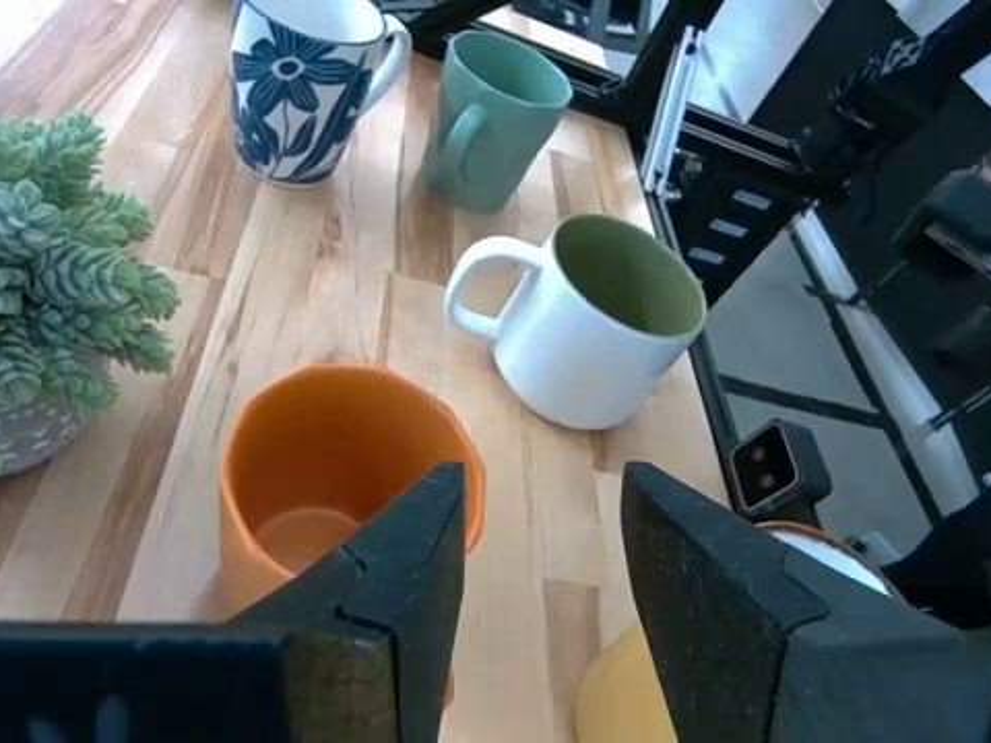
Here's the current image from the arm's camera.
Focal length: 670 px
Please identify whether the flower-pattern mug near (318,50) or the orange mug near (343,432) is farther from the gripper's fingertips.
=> flower-pattern mug
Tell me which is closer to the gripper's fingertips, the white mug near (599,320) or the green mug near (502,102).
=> white mug
